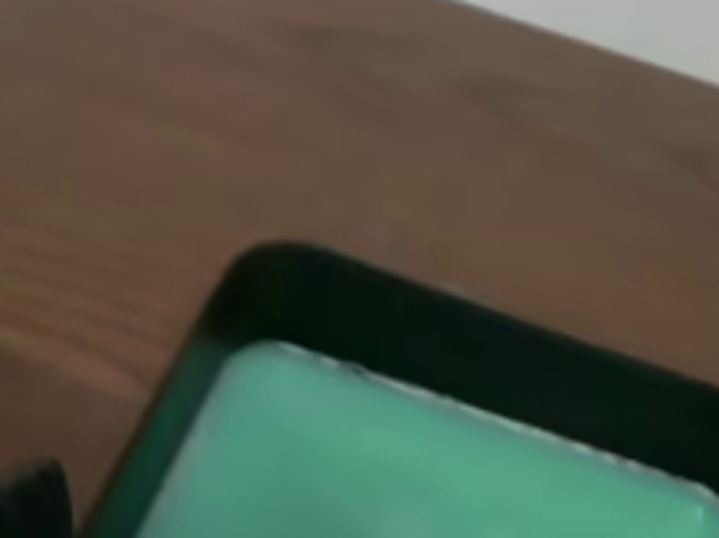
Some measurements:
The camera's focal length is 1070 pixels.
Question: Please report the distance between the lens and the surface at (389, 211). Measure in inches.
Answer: Estimated at 16.8 inches.

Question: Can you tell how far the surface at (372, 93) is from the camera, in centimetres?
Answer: About 49.3 centimetres from the camera.

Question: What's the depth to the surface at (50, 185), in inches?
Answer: 15.1 inches, roughly.

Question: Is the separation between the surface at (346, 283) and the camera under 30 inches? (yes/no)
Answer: Yes.

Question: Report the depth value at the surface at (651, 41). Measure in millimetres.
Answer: Looks like 606 millimetres.

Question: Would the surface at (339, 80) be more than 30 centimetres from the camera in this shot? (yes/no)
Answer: Yes.

